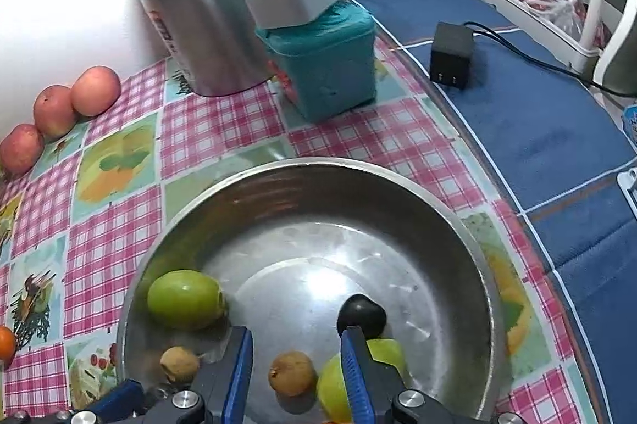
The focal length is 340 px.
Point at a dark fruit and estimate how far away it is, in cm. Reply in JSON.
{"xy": [361, 315], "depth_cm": 18.2}
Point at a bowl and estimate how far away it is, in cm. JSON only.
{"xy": [441, 275], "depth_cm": 19.1}
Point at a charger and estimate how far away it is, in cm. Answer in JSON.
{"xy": [452, 54], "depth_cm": 23.6}
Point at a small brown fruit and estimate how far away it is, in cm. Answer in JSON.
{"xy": [292, 373], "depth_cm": 17.7}
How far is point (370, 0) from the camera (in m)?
0.367
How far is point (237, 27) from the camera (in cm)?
26.7
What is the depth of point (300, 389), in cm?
17.8
